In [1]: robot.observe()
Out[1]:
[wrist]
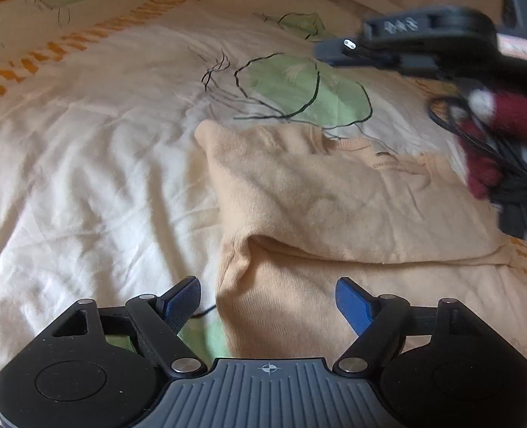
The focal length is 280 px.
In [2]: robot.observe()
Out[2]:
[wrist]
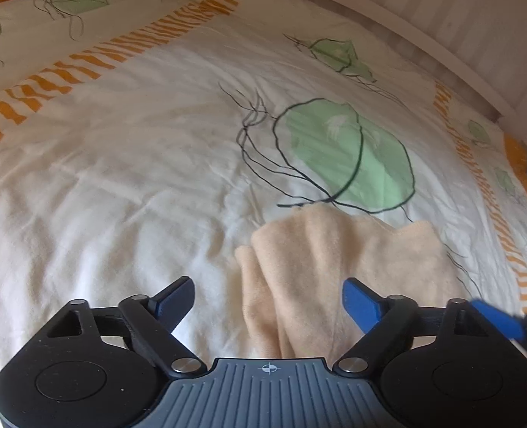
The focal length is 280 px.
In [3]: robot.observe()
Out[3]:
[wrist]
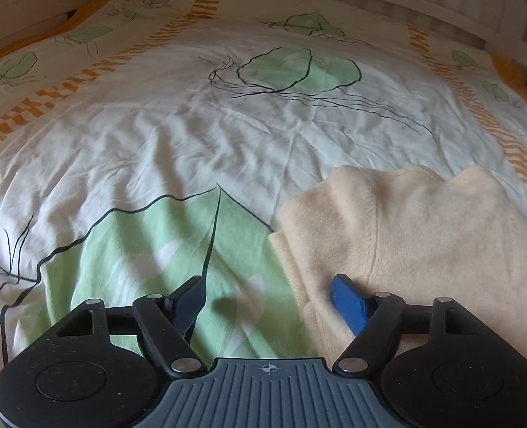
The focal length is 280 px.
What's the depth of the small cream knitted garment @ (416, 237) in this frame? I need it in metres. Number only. 0.143
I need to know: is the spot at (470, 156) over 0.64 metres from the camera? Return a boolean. false
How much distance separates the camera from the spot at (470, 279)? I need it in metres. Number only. 0.121
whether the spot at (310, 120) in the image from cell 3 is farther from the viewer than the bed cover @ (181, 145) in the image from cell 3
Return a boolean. true
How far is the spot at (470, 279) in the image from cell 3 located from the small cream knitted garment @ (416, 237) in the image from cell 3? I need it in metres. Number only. 0.041
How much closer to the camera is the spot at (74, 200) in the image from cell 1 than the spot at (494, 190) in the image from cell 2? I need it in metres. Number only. 0.425
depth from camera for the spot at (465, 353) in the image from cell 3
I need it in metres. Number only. 0.053
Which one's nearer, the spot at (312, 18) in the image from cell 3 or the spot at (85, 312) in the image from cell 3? spot at (85, 312) in the image from cell 3
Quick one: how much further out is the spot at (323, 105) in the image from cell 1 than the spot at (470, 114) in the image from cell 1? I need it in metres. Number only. 0.272
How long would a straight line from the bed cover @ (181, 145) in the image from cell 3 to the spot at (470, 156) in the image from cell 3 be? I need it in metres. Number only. 0.368
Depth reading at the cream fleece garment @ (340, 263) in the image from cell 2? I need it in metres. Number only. 0.201
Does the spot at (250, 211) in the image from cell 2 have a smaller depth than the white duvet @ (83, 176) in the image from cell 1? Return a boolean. false
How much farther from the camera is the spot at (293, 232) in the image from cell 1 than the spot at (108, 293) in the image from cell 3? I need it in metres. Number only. 0.035
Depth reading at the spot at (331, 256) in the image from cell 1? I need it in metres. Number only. 0.189
